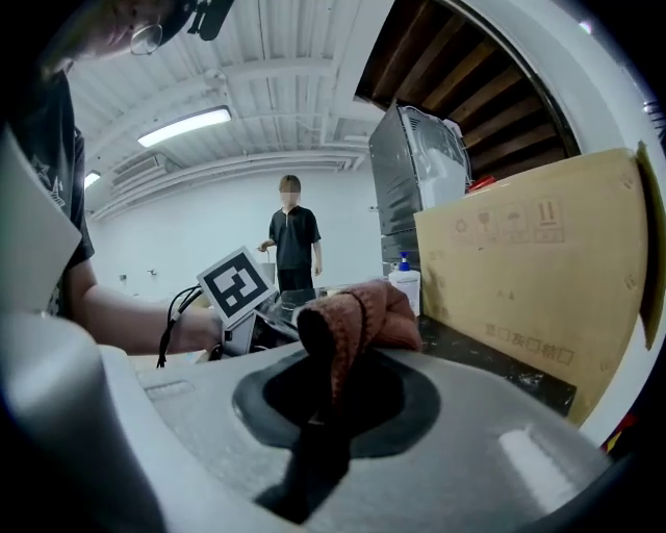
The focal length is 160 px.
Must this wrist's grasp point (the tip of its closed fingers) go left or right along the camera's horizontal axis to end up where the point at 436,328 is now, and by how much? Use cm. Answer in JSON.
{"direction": "right", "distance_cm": 27.2}

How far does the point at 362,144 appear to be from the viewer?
197.3 cm

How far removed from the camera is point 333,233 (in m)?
2.58

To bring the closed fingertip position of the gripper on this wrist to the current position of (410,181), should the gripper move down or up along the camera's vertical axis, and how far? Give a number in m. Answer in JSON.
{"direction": "up", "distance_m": 0.505}

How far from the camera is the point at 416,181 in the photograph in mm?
744

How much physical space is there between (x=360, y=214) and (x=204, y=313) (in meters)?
2.71

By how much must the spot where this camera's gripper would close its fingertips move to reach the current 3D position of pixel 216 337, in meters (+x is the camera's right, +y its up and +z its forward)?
(-0.127, -0.032, 0.036)

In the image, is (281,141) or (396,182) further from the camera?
(281,141)

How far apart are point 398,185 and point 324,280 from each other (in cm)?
194.5

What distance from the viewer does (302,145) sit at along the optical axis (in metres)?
2.23

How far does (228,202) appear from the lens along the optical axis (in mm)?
2258

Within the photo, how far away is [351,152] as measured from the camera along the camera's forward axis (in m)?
2.15

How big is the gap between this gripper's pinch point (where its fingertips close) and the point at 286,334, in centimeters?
8.4

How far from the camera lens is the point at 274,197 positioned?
7.840ft

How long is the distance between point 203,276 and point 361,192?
285.3 centimetres

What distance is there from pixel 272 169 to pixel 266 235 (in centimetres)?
109.5

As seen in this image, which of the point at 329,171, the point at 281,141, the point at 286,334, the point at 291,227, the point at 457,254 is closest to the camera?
the point at 286,334

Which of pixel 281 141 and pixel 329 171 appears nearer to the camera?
pixel 281 141

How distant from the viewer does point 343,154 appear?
2.14m

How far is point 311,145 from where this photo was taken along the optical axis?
2.26 metres

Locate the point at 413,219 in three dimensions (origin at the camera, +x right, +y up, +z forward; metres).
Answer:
(0.431, 0.239, 0.810)

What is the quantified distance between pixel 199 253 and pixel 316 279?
209.9cm

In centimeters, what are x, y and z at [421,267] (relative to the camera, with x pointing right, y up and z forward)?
(27.2, -1.6, 46.4)

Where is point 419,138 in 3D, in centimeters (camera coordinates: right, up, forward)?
(49.2, 72.4, 72.2)

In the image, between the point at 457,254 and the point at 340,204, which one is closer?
the point at 457,254

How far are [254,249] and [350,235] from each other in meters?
1.59

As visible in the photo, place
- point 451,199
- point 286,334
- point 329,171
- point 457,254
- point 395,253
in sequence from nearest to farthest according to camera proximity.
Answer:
point 286,334 < point 457,254 < point 451,199 < point 395,253 < point 329,171
